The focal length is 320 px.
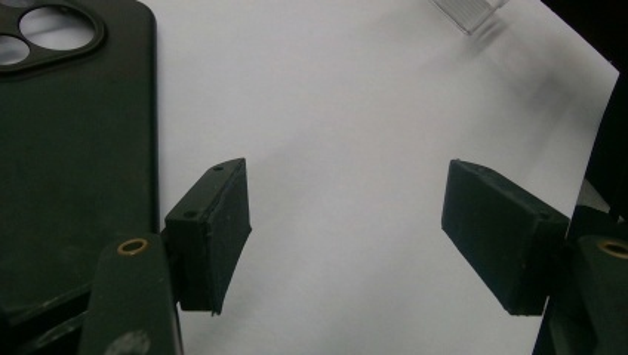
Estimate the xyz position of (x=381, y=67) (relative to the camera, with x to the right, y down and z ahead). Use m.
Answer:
(0.053, -0.087, 0.254)

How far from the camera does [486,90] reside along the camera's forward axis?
0.30m

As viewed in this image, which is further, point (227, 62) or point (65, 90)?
point (227, 62)

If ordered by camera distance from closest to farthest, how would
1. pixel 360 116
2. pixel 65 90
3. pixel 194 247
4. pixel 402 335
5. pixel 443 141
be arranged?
pixel 194 247
pixel 65 90
pixel 402 335
pixel 360 116
pixel 443 141

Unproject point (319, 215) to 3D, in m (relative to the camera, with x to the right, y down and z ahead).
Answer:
(0.003, 0.021, 0.176)

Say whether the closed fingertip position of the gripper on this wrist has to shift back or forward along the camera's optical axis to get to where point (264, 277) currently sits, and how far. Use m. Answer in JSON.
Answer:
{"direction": "forward", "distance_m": 0.040}

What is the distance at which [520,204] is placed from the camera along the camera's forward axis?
7.4 cm

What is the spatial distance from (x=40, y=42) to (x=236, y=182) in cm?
14.8

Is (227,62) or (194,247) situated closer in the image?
(194,247)

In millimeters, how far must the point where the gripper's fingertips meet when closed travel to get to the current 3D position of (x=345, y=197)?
78

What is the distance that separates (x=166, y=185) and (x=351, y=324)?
0.368 feet

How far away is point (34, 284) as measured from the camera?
0.367ft

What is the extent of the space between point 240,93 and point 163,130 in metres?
0.05

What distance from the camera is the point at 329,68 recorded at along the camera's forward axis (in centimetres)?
23.0

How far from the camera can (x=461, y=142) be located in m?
0.25

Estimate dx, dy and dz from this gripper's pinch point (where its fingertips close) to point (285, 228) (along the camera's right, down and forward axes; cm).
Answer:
(-2.5, 2.4, 5.4)

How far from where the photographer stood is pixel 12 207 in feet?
0.39

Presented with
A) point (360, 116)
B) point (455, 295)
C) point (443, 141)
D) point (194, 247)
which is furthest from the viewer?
point (443, 141)

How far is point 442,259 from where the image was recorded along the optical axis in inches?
7.68

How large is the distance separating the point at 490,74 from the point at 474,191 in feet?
0.92

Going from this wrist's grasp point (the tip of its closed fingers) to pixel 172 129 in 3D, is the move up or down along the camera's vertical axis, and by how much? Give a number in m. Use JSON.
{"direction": "up", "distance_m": 0.027}

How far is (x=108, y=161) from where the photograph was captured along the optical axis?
138 millimetres

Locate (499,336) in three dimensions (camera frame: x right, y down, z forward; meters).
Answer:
(0.109, 0.093, 0.187)

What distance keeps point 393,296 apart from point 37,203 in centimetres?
16.6

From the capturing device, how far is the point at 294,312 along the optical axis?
0.15 m

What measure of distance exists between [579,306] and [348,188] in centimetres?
13.5

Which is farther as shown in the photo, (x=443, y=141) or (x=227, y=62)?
(x=443, y=141)
